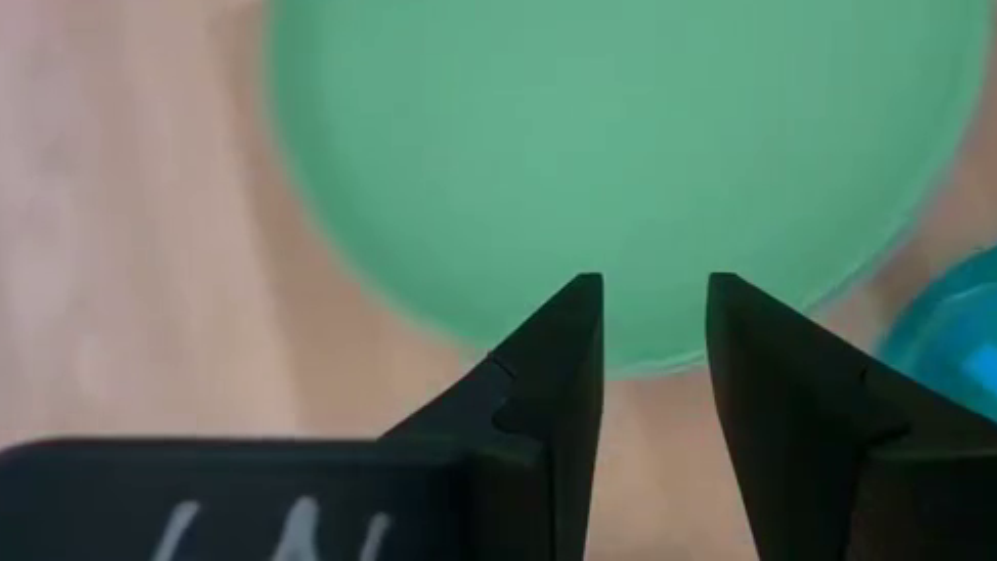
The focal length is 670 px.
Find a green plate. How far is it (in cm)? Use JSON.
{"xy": [633, 25], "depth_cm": 23.8}
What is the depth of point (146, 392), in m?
0.290
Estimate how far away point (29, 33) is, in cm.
32.9
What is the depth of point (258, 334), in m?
0.280
